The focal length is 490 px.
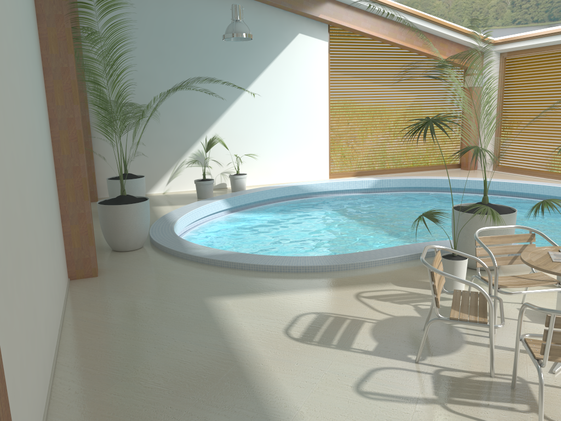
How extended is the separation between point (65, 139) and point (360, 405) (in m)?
3.92

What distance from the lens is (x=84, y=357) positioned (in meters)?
3.62

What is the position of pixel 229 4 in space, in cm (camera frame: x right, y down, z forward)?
(-110, -444, 1048)

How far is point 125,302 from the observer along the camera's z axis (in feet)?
15.2

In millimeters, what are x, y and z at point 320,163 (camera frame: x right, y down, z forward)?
(973, -1148, 11905)

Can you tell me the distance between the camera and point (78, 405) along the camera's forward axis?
3.02 meters

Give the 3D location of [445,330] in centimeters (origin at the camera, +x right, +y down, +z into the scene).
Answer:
(132, 96, 390)

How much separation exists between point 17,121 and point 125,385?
6.01 ft

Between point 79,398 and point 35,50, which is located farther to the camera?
point 35,50

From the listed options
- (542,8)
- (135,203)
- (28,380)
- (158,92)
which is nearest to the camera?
(28,380)

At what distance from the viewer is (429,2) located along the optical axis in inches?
682

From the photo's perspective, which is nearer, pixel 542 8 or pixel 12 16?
pixel 12 16

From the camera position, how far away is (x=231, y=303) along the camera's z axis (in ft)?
14.9

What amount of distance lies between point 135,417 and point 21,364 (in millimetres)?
783

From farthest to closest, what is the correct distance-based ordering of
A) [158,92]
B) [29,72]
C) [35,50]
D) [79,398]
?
1. [158,92]
2. [35,50]
3. [29,72]
4. [79,398]

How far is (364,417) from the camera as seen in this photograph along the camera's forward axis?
2832 millimetres

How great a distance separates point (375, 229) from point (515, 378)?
5.14 meters

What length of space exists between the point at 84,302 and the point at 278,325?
1.97 m

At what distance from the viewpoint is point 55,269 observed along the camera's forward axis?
13.7ft

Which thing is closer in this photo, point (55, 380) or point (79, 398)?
point (79, 398)

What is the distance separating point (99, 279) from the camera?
17.4 ft

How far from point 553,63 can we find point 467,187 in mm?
3546

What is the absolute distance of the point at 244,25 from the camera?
7946 mm
